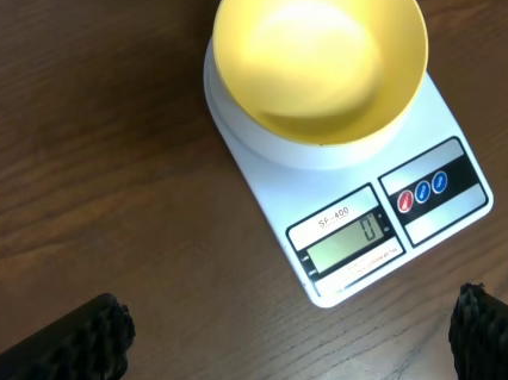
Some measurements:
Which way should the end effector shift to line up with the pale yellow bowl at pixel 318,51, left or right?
right
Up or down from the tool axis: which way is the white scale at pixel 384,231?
down
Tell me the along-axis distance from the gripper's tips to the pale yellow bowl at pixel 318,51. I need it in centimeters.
19.4
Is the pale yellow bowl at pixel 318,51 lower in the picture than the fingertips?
no
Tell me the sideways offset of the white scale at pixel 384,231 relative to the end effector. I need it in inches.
right: 2.5
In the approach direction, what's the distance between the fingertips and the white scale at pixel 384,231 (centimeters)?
15.2
